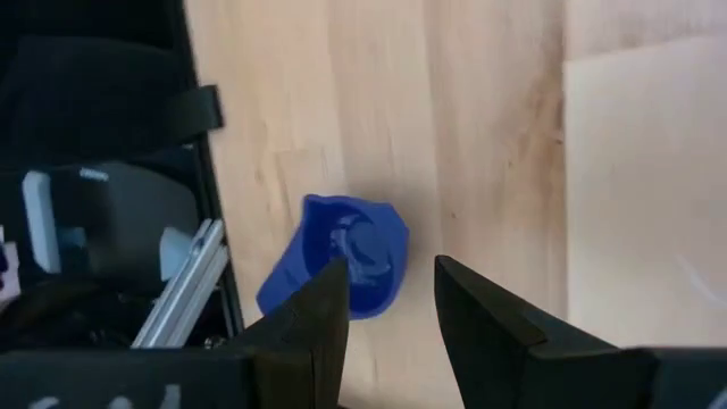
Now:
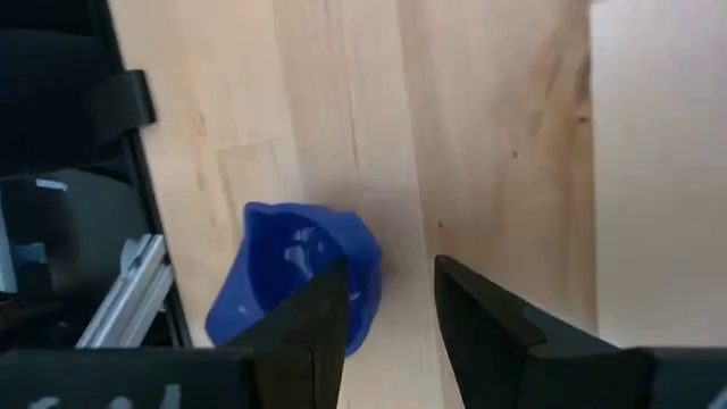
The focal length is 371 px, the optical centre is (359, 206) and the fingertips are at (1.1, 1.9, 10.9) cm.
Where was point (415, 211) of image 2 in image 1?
[434, 204]
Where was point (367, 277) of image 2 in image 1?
[394, 256]
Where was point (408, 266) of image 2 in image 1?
[428, 246]
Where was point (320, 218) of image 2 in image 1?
[365, 208]
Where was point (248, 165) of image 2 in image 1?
[301, 164]
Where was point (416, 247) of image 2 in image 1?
[435, 232]
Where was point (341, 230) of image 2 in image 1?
[378, 217]
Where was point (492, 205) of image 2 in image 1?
[492, 202]
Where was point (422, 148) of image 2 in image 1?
[441, 156]
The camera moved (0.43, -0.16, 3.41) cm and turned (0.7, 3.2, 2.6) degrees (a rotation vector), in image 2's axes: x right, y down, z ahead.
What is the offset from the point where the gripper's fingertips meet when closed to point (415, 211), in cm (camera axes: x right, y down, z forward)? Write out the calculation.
Match in image 1: (434, 204)
Lens distortion: small
With the camera's turn undone = (434, 204) rotated by (-0.7, -3.2, -2.6) degrees = (413, 206)
Shift in y = 206 - 211 = -5 px, too small to triangulate
Depth ≈ 10.5 cm
Right of the camera = (x - centre x) · depth / focal length = (415 - 359) · 10.5 / 371 = 1.6 cm
Down from the camera = (y - centre y) · depth / focal length = (211 - 206) · 10.5 / 371 = 0.1 cm
Offset = (right, down, depth) - fingertips = (1.6, 0.1, 10.5) - (1.1, 1.9, 10.9) = (0.5, -1.8, -0.4) cm
Is that point where the fingertips would close? maybe
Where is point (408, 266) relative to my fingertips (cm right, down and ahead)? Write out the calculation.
Match in image 1: (428, 246)
Lens distortion: small
With the camera's turn undone = (428, 246) rotated by (-0.7, -3.2, -2.6) degrees = (409, 248)
Shift in y = 248 - 266 = -18 px
Pixels from centre = 248 - 206 = 42 px
Depth = (focal length · move down - pixels from centre · move ahead) / shift = (371 · (-0.16) - 42 · 3.41) / (-18) = (-59.36 - 143.22) / (-18) = -202.58 / (-18) = 11.3 cm
Right of the camera = (x - centre x) · depth / focal length = (408 - 359) · 11.3 / 371 = 1.5 cm
Down from the camera = (y - centre y) · depth / focal length = (266 - 206) · 11.3 / 371 = 1.8 cm
Offset = (right, down, depth) - fingertips = (1.5, 1.8, 11.3) - (1.1, 1.9, 10.9) = (0.4, -0.1, 0.4) cm
Is that point where the fingertips would close? yes
